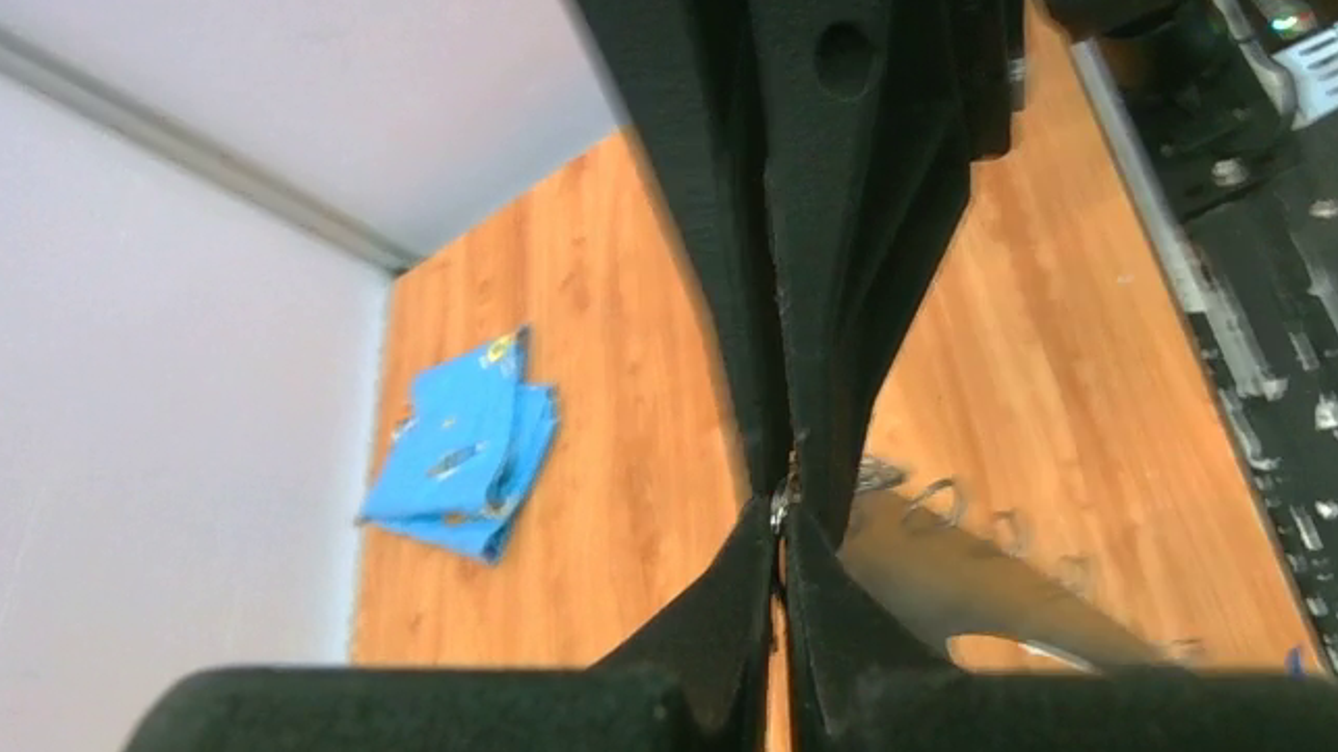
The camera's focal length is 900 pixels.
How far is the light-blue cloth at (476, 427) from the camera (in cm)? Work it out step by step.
Actual size ≈ 18.6 cm
Edges: (430, 541), (514, 335)
Size in the image = sqrt((514 - 430)^2 + (541 - 335)^2) = 222 px
Depth = focal length * actual size / size in the image = 900 * 18.6 / 222 = 75.4 cm
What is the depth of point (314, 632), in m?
0.78
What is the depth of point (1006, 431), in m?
0.49
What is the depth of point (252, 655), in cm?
72.7
